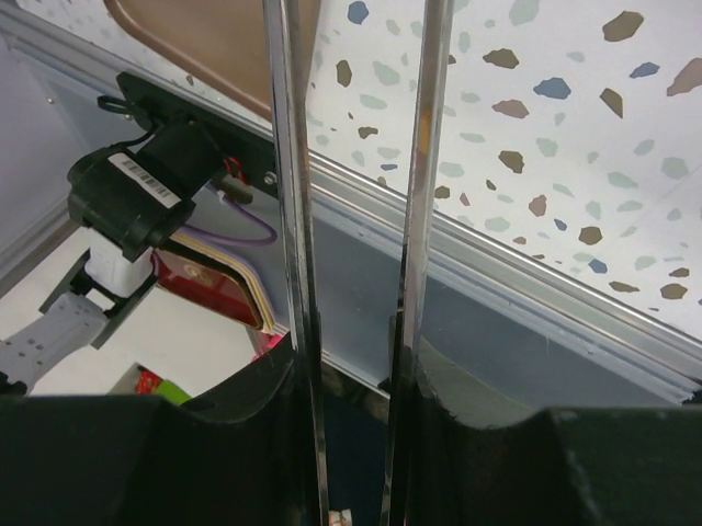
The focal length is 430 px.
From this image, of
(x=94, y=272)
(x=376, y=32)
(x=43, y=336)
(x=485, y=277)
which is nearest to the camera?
(x=376, y=32)

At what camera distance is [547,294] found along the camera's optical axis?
365 millimetres

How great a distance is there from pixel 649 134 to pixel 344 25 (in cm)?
18.4

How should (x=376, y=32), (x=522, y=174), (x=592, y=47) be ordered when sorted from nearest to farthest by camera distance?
(x=592, y=47) < (x=376, y=32) < (x=522, y=174)

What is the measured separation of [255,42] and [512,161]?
0.202 metres

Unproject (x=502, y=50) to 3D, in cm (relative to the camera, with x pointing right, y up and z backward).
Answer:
(7.7, 11.7, -22.9)

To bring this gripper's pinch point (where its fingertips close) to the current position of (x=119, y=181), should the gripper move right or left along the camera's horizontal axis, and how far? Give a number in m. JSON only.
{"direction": "left", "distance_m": 0.193}

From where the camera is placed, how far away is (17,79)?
52.2 cm

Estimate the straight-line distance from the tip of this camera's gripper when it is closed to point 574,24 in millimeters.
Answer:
177

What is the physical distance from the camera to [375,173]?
1.179ft

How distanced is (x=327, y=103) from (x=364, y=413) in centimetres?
93.9

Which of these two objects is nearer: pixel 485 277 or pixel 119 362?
pixel 485 277

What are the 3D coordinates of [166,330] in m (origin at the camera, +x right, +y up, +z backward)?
(-1.005, -0.316, -2.232)

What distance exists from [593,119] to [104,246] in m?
0.416

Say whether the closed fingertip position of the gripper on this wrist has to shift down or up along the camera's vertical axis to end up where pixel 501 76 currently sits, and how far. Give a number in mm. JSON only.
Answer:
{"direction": "up", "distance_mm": 126}

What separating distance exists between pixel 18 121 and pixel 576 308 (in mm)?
685

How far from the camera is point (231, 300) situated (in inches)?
30.61

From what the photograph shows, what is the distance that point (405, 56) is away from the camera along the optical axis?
0.853ft

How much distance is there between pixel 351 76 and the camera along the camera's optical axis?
293 mm

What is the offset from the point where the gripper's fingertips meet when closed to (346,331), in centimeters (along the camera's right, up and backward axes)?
(-2.0, -7.9, -52.7)

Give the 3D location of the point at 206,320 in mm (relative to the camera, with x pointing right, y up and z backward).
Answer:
(-779, -259, -2195)

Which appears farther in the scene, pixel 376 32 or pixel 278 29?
pixel 376 32

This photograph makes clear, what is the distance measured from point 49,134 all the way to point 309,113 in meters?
0.467

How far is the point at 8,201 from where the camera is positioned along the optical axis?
58.6 cm

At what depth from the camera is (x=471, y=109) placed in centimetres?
26.5

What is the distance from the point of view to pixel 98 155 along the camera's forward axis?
13.85 inches

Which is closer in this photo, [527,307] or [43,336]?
[527,307]
